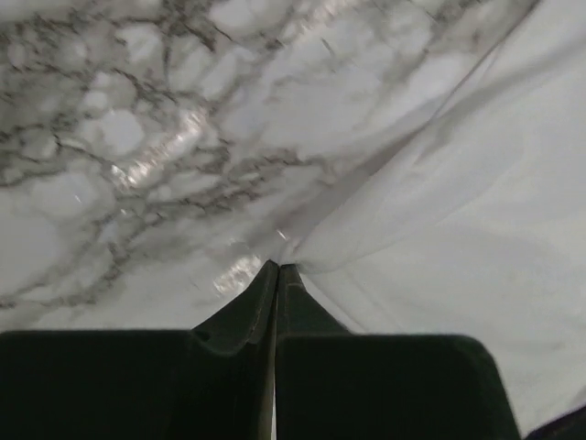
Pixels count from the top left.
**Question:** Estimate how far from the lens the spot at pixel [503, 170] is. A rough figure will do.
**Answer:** It's 9 inches away.

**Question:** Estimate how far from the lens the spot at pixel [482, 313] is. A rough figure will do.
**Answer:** It's 10 inches away.

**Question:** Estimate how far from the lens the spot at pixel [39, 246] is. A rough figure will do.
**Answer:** It's 8 inches away.

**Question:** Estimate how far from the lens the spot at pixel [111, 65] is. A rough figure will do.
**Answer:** It's 7 inches away.

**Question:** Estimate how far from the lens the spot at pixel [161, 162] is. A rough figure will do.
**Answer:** It's 8 inches away.

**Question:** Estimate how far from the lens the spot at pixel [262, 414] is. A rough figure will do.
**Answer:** It's 3 inches away.

